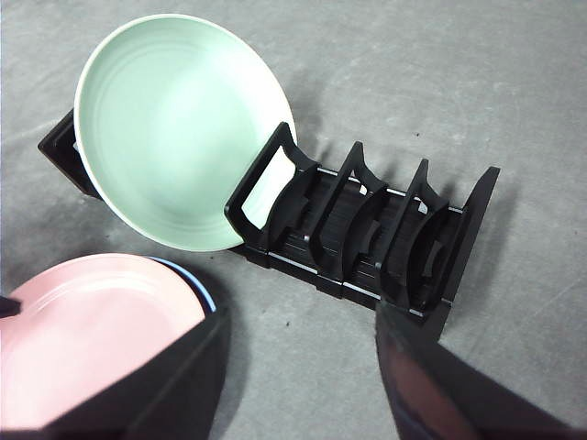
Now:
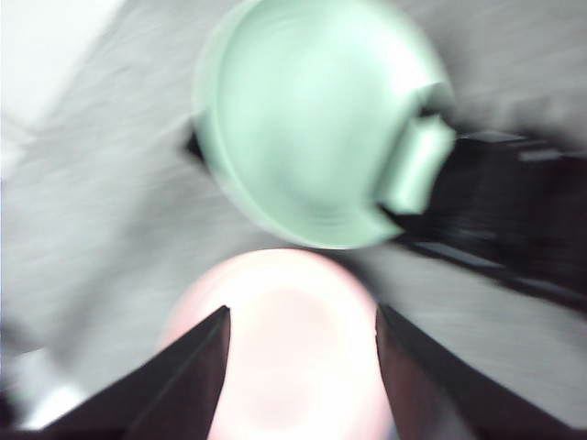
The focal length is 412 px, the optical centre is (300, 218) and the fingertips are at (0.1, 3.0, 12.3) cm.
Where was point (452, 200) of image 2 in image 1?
[288, 218]
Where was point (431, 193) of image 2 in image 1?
[271, 211]
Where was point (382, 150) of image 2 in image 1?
[244, 172]
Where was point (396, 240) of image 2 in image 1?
[236, 250]
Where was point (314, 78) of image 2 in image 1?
[186, 102]
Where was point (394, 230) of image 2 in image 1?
[239, 240]
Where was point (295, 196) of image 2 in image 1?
[158, 204]
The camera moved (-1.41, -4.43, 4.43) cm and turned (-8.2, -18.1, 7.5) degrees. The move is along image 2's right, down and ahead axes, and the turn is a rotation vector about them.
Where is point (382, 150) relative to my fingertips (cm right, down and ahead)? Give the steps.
Match in image 1: (244, 172)
Lens distortion: small
With the camera's turn undone = (244, 172) rotated by (8.2, 18.1, -7.5) degrees = (366, 110)
Parallax in y = 110 - 150 = -40 px
Pixels from centre = 110 - 218 = -108 px
Depth = (focal length × move down - pixels from centre × move ahead) / parallax = (412 × (-4.43) - (-108) × 4.43) / (-40) = (-1825.16 - (-478.44)) / (-40) = -1346.72 / (-40) = 33.7 cm
Right of the camera = (x - centre x) × depth / focal length = (382 - 300) × 33.7 / 412 = 6.7 cm
Down from the camera = (y - centre y) × depth / focal length = (150 - 218) × 33.7 / 412 = -5.6 cm
Offset = (right, down, depth) - fingertips = (6.7, -5.6, 33.7) - (0.1, 3.0, 12.3) = (6.6, -8.6, 21.4) cm
If I closed now, would that point be between the fingertips? no
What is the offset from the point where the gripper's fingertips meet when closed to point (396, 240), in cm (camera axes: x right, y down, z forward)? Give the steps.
Match in image 1: (236, 250)
Lens distortion: small
With the camera's turn undone = (236, 250) rotated by (8.2, 18.1, -7.5) degrees = (368, 190)
Parallax in y = 190 - 240 = -50 px
Pixels from centre = 190 - 218 = -28 px
Depth = (focal length × move down - pixels from centre × move ahead) / parallax = (412 × (-4.43) - (-28) × 4.43) / (-50) = (-1825.16 - (-124.04)) / (-50) = -1701.12 / (-50) = 34.0 cm
Right of the camera = (x - centre x) × depth / focal length = (396 - 300) × 34.0 / 412 = 7.9 cm
Down from the camera = (y - centre y) × depth / focal length = (240 - 218) × 34.0 / 412 = 1.8 cm
Offset = (right, down, depth) - fingertips = (7.9, 1.8, 34.0) - (0.1, 3.0, 12.3) = (7.8, -1.2, 21.7) cm
If I closed now, would that point be between the fingertips? no
